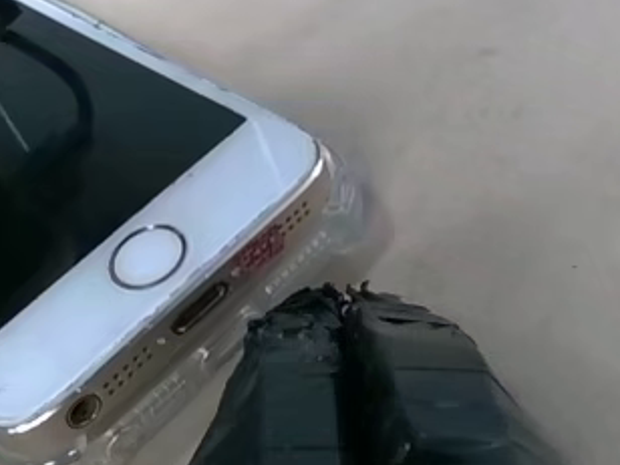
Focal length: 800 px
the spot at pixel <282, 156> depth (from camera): 113 millimetres
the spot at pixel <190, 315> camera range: 102 millimetres
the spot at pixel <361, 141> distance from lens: 126 millimetres
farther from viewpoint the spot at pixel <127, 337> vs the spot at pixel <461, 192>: the spot at pixel <461, 192>
